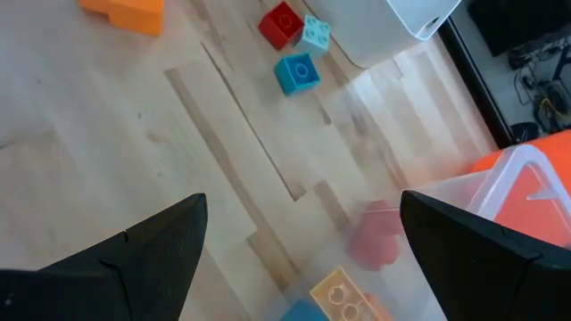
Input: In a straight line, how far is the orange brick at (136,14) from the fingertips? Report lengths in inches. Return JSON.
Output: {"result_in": 8.1}
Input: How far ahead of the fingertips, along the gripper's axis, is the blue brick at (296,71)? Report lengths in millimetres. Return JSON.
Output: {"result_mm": 192}
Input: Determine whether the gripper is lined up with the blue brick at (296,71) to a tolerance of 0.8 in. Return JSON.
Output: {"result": false}
